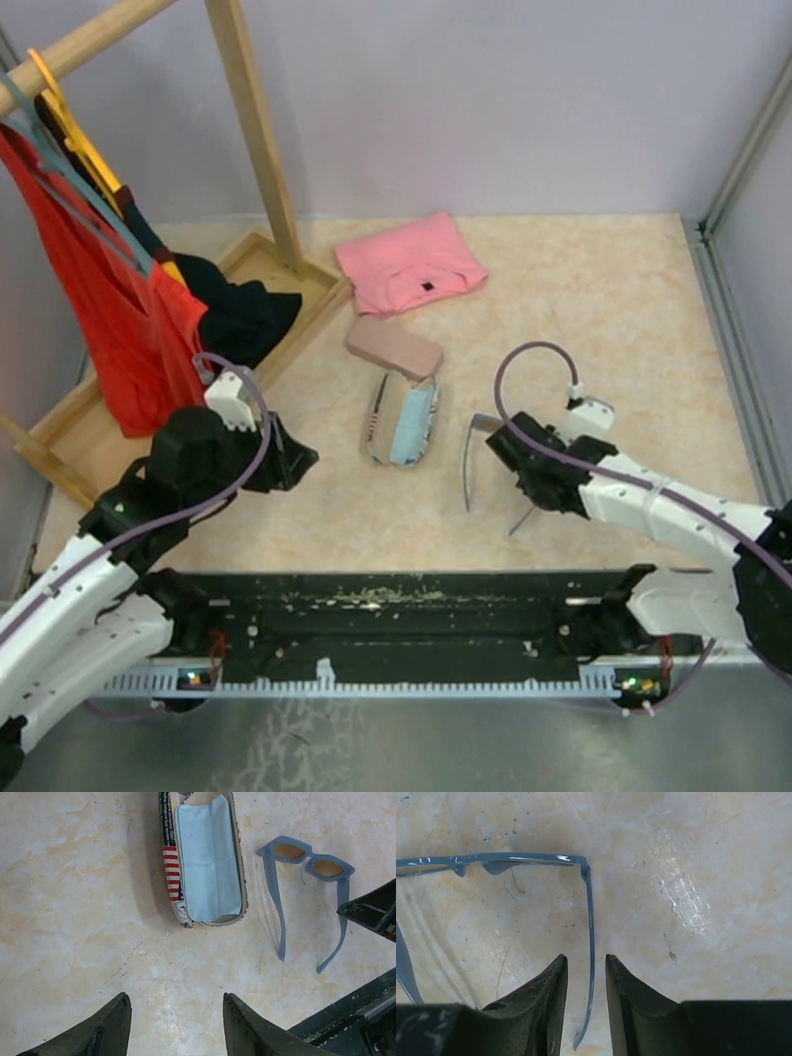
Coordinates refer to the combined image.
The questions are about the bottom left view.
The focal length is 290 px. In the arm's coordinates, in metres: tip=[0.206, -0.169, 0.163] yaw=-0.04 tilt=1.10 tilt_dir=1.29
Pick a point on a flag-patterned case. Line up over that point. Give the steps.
Flag-patterned case: pixel (170, 865)
Where the gripper would land: (114, 1007)
Error right in the picture ≈ 0.036 m
Error up in the picture ≈ 0.131 m
Picture right, in the arm's axes = (cos(yaw), sin(yaw)) = (cos(-0.04), sin(-0.04)) = (0.999, -0.040)
Picture up, in the arm's axes = (-sin(yaw), cos(yaw)) = (0.040, 0.999)
Move = error right * picture right + error up * picture up = 0.036 * (0.999, -0.040) + 0.131 * (0.040, 0.999) = (0.041, 0.129) m
Goal = tip + move = (0.206, -0.169) + (0.041, 0.129) = (0.247, -0.040) m
Length of the move = sqrt(0.041^2 + 0.129^2) = 0.135 m
Lined up to begin with (within 0.02 m)? 0.135 >= 0.02, so no
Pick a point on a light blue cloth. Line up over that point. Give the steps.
Light blue cloth: pixel (209, 858)
Where the gripper would land: (114, 1007)
Error right in the picture ≈ 0.097 m
Error up in the picture ≈ 0.169 m
Picture right, in the arm's axes = (cos(yaw), sin(yaw)) = (cos(-0.04), sin(-0.04)) = (0.999, -0.040)
Picture up, in the arm's axes = (-sin(yaw), cos(yaw)) = (0.040, 0.999)
Move = error right * picture right + error up * picture up = 0.097 * (0.999, -0.040) + 0.169 * (0.040, 0.999) = (0.104, 0.165) m
Goal = tip + move = (0.206, -0.169) + (0.104, 0.165) = (0.310, -0.004) m
Length of the move = sqrt(0.104^2 + 0.165^2) = 0.195 m
Lined up to begin with (within 0.02 m)? 0.195 >= 0.02, so no
